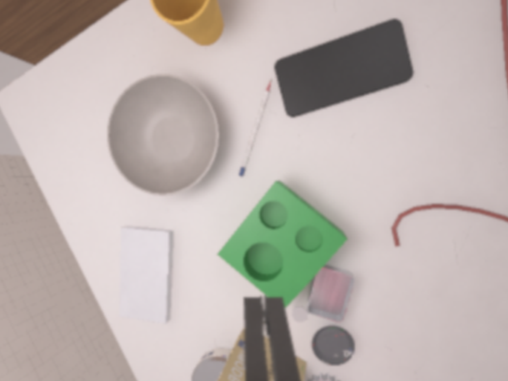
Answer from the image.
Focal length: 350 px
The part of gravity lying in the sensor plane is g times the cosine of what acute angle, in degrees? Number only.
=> 81
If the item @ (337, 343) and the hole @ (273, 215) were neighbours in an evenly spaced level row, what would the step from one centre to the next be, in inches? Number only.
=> 7.9
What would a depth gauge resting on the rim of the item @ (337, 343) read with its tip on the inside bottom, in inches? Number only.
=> 0.3
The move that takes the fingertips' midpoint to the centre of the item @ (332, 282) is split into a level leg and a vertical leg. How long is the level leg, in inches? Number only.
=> 4.3
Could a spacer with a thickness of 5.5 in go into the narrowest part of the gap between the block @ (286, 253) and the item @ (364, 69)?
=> No.
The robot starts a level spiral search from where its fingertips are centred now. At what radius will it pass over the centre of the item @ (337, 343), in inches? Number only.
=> 7.1
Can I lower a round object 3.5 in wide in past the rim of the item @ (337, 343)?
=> No.
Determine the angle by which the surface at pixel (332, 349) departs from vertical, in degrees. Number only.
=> 88
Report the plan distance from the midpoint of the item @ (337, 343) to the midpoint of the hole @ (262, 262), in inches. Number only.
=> 6.1
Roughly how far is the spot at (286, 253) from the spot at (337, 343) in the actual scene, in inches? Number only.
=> 6.5
